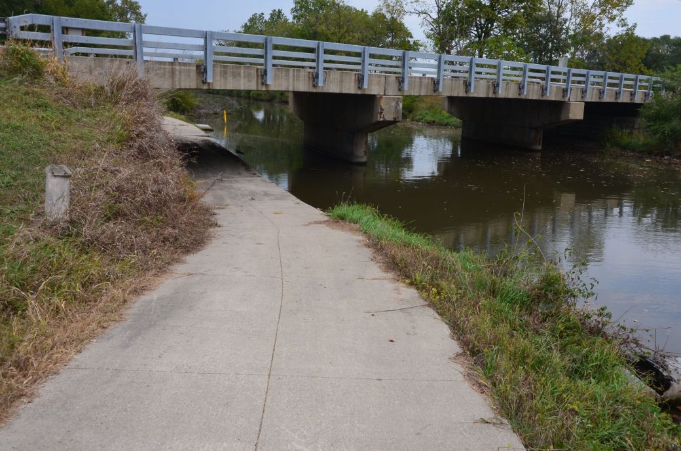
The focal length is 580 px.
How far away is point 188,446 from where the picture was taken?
3.43 m

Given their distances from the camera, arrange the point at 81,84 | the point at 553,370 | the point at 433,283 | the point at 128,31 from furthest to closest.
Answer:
the point at 128,31, the point at 81,84, the point at 433,283, the point at 553,370

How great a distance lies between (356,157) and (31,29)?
13.7 metres

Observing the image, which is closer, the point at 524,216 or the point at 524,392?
the point at 524,392

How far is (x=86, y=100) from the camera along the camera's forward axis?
11.6 metres

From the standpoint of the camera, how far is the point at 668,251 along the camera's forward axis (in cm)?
1253

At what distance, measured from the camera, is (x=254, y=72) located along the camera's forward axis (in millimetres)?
18000

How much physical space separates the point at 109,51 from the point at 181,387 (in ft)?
42.7

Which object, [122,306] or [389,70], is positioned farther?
[389,70]

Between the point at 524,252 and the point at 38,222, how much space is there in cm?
569

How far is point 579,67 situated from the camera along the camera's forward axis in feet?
163

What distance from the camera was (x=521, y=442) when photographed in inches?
146

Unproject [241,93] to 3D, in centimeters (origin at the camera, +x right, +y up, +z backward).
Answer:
(-1154, 1538, -6794)

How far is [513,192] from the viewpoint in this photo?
19641 millimetres

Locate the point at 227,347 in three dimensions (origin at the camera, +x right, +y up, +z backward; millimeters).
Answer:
(-925, -998, -4785)

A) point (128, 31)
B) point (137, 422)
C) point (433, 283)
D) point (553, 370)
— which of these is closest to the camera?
point (137, 422)

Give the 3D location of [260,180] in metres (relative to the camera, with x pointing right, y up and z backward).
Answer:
(-2.15, 1.20, -15.79)

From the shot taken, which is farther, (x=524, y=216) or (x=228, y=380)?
(x=524, y=216)

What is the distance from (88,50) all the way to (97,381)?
42.1 ft

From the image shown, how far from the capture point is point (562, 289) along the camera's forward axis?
6.86 metres

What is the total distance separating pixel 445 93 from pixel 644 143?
46.6 ft

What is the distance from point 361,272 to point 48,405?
4.11 metres

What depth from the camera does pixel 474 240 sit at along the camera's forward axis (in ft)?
42.2
